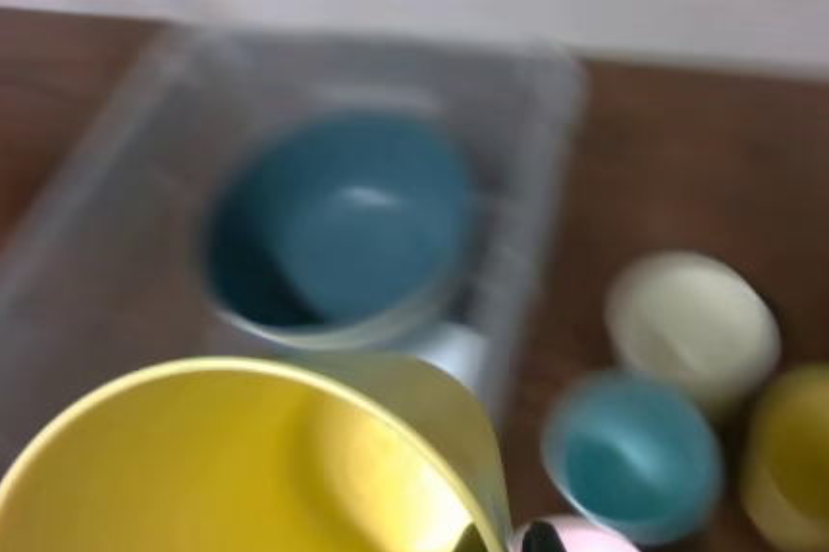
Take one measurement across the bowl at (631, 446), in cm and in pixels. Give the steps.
Actual span ≈ 7.3 cm
Edges: (599, 521), (669, 388)
Span in the image = sqrt((669 - 599)^2 + (521 - 388)^2) = 150 px
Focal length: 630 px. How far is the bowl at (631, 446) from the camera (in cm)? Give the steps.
Distance = focal length * actual span / span in the image = 630 * 7.3 / 150 = 30.7 cm
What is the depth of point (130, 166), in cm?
38.3
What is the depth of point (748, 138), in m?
0.487
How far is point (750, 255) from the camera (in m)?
0.436
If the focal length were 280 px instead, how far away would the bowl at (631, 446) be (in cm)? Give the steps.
Distance = focal length * actual span / span in the image = 280 * 7.3 / 150 = 13.6 cm
